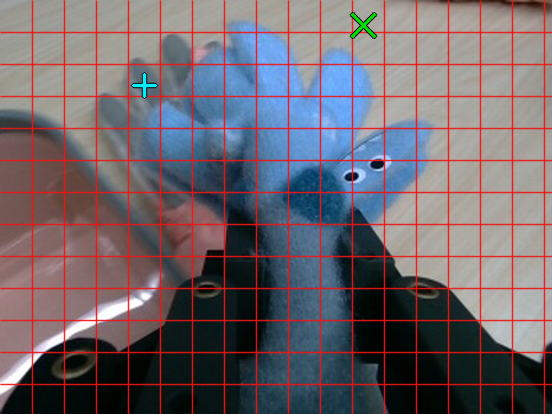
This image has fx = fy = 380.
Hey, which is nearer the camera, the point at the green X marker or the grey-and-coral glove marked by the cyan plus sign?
Of the point at the green X marker and the grey-and-coral glove marked by the cyan plus sign, the shallower in depth is the grey-and-coral glove marked by the cyan plus sign.
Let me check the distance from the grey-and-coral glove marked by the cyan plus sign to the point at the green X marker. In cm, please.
Between the grey-and-coral glove marked by the cyan plus sign and the point at the green X marker, the distance is 22.7 cm.
